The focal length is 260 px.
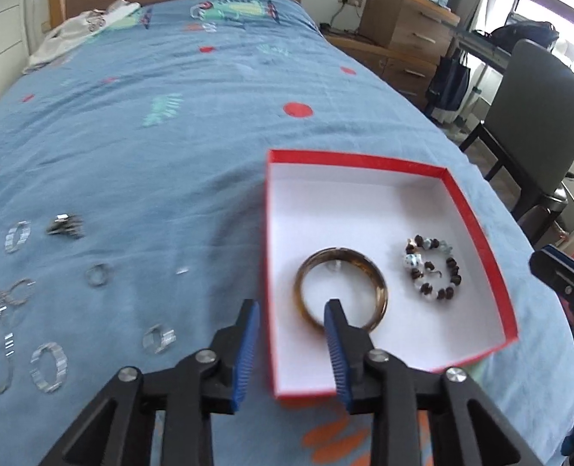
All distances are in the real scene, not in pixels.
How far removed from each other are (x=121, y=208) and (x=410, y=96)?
1839 millimetres

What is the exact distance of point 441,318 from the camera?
0.194 m

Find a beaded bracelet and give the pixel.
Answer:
[432,269]

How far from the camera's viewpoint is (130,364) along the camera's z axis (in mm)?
142

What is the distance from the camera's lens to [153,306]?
0.554 feet

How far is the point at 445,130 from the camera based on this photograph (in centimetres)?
148.9

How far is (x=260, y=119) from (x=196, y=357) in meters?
0.320

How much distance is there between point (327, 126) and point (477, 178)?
261mm

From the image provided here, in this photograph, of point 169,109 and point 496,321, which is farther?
point 169,109

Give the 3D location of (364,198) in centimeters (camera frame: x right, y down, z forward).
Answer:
(8.0, -3.6, 26.4)

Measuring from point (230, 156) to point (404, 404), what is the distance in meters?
0.273

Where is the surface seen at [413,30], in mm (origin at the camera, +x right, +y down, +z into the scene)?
(736, -1201, 1069)

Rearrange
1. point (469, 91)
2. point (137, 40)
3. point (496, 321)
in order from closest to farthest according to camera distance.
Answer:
1. point (496, 321)
2. point (137, 40)
3. point (469, 91)

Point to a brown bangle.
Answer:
[360, 259]

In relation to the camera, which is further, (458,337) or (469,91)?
(469,91)

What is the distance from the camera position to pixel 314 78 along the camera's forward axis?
0.463 metres

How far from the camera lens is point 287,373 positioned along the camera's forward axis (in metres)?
0.160

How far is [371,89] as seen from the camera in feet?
1.584

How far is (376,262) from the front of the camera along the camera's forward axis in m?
0.222
